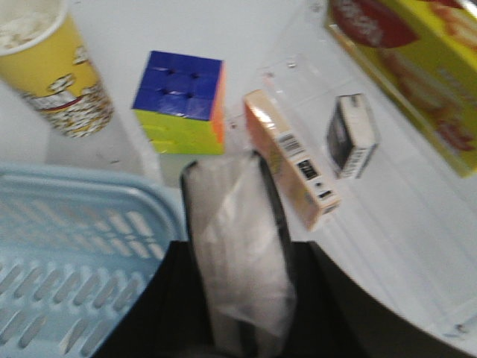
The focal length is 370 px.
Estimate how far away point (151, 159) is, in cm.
47.4
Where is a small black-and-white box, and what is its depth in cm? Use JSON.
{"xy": [351, 135], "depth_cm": 32.1}
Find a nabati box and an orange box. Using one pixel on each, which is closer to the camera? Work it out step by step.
Nabati box: pixel (418, 68), depth ≈ 28.7 cm
Orange box: pixel (291, 156), depth ≈ 37.7 cm
Comparison: 28.7 < 37.7
Closer: nabati box
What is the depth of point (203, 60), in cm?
43.0
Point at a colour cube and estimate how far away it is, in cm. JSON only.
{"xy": [182, 101], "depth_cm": 40.5}
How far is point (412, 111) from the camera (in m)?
0.317
